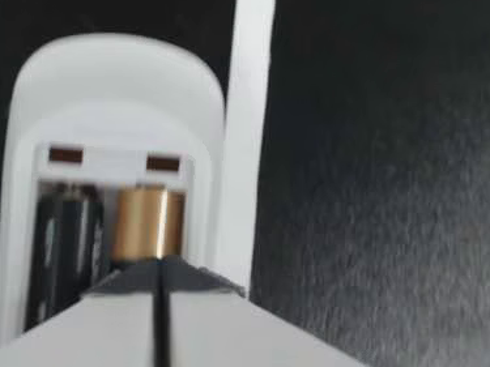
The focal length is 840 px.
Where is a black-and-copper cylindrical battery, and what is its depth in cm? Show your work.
Location: (69, 212)
Edges: (33, 255), (99, 262)
Size in pixels = √((99 - 33)² + (262 - 255)²) = 66 px
True size ≈ 1.4 cm
Distance = focal length × true size / size in pixels = 840 × 1.4 / 66 = 17.8 cm
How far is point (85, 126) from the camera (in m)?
0.171
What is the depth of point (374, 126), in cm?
19.4
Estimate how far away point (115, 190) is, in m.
0.173
